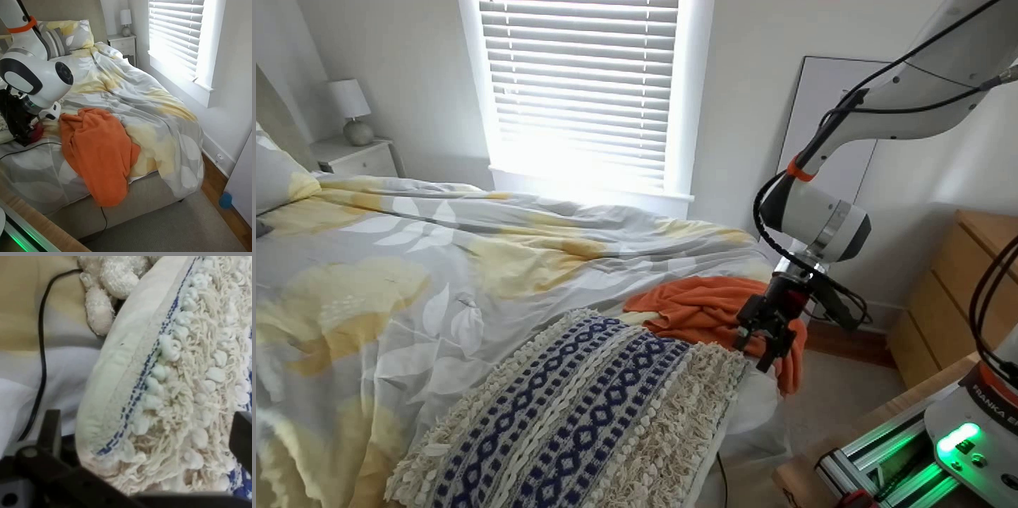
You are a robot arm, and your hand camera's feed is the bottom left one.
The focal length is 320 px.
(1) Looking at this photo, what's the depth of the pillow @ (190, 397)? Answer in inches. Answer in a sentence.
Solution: The z-distance from the camera to the pillow @ (190, 397) is 8.1 inches.
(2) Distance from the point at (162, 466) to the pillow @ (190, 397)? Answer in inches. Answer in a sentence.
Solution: Going straight from the pillow @ (190, 397) to the point at (162, 466) covers 2.0 inches.
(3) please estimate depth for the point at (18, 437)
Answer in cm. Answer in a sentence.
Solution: The range from the camera to the point at (18, 437) is 27.7 centimeters.
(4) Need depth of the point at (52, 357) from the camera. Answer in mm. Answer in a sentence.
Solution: From where the picture was taken, the point at (52, 357) is about 318 millimeters away.
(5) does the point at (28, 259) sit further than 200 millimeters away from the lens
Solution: yes
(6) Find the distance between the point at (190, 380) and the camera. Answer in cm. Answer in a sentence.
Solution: The distance between the lens and the point at (190, 380) is 22.2 centimeters.
